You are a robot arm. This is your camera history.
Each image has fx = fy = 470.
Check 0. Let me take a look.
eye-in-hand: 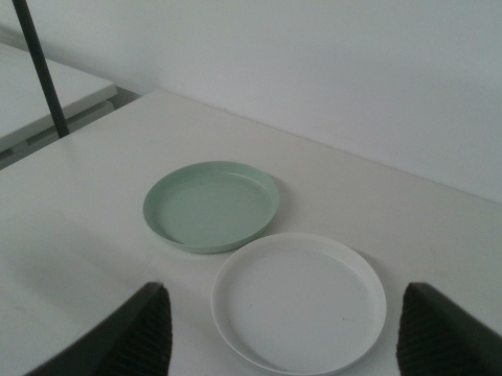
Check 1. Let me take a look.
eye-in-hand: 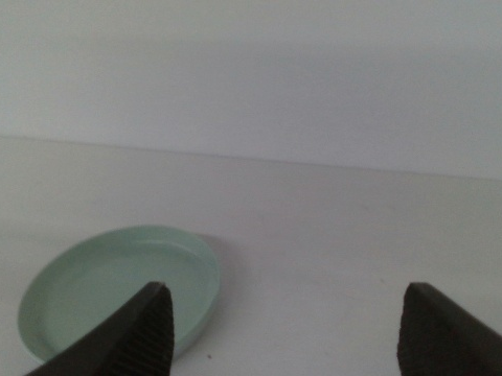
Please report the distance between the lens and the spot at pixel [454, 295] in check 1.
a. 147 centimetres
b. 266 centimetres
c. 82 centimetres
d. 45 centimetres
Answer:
d. 45 centimetres
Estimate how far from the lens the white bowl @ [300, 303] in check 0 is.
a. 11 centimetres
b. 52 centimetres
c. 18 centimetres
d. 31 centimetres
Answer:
b. 52 centimetres
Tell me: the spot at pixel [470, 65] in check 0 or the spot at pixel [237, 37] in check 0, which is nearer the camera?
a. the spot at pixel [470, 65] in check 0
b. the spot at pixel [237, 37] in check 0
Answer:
a. the spot at pixel [470, 65] in check 0
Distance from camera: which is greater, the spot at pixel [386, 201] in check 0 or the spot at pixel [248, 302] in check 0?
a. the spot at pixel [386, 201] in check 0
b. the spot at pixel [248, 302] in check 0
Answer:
a. the spot at pixel [386, 201] in check 0
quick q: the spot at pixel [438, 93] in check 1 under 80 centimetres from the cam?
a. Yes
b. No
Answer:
a. Yes
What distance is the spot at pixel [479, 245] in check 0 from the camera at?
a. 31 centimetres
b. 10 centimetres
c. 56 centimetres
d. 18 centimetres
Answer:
c. 56 centimetres
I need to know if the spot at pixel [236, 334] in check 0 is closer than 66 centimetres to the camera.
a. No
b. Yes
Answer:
b. Yes
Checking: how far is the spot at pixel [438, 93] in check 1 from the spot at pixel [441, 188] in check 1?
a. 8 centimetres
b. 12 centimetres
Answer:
b. 12 centimetres
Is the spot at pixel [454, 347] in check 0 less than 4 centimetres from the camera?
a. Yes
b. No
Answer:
b. No
